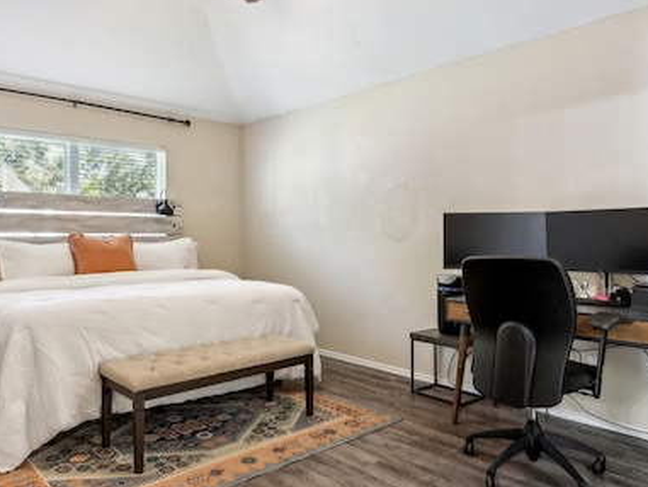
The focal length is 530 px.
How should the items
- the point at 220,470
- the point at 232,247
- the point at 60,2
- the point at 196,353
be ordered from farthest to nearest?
the point at 232,247
the point at 60,2
the point at 196,353
the point at 220,470

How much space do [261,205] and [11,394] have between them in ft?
11.0

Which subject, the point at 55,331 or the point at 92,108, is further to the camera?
the point at 92,108

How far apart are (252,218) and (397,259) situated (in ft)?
6.53

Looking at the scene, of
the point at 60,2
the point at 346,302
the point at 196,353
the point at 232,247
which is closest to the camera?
the point at 196,353

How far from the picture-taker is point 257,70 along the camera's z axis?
4703 mm

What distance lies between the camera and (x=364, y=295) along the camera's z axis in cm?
448

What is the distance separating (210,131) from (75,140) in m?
1.40

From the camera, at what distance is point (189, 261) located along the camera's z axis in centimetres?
476

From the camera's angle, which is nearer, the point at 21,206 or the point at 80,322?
the point at 80,322

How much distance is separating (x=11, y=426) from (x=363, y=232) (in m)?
2.87

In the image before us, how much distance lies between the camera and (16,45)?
3.88 meters

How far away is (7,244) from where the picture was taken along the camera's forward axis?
12.5 feet

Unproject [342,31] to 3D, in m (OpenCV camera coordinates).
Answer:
(0.13, -1.55, 3.91)

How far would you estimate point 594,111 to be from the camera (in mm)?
3198

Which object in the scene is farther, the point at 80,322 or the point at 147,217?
the point at 147,217

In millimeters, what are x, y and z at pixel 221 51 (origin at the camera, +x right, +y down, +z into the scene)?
(-914, -1696, 4659)

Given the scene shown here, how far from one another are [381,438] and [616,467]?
113 cm

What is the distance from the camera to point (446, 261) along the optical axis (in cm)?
360

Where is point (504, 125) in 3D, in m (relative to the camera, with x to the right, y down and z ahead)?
(1.18, -0.78, 3.60)

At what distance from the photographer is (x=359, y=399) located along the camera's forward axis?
3.61 meters

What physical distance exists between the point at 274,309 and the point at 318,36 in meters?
2.08

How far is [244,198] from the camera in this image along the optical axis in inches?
227
